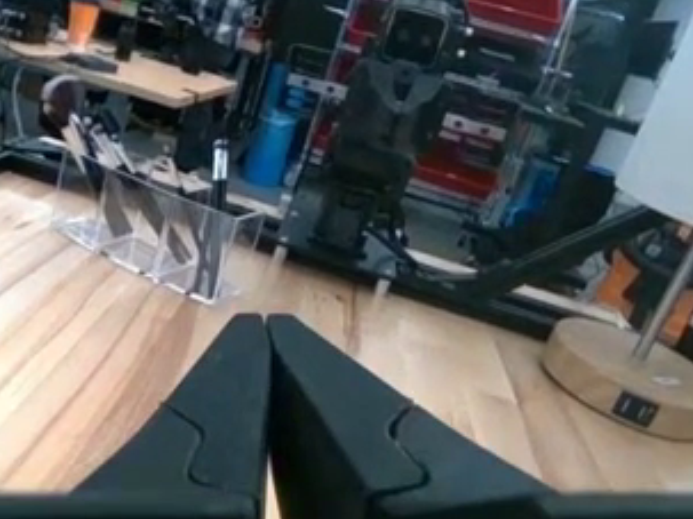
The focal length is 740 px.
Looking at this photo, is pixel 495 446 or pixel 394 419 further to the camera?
pixel 495 446

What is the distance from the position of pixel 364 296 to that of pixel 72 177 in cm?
30.1

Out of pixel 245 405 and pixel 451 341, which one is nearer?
pixel 245 405

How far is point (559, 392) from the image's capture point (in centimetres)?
67.8

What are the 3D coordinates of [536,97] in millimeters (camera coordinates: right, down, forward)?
(886, -781, 3748)

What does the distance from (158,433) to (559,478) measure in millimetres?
509

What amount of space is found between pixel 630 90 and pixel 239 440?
13.090 ft

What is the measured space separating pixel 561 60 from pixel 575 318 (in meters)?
3.407

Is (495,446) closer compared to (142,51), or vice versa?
(495,446)

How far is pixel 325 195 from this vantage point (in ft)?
2.501

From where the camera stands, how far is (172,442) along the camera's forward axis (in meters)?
0.067

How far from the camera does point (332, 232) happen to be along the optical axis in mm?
765

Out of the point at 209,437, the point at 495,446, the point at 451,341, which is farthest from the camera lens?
the point at 451,341

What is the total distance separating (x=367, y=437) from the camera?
0.232 ft

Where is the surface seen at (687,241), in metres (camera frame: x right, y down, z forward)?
(0.296, -0.018, 0.725)

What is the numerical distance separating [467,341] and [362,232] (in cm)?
14.9

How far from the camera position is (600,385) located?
660 millimetres

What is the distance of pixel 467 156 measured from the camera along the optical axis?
3.996 metres

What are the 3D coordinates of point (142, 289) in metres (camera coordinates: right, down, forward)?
(-0.167, 0.025, 0.593)

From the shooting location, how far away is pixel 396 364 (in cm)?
61.5

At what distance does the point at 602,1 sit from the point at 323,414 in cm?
456.8

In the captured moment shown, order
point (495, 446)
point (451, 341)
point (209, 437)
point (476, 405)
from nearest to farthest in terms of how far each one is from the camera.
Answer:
1. point (209, 437)
2. point (495, 446)
3. point (476, 405)
4. point (451, 341)

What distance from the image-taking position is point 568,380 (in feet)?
2.225
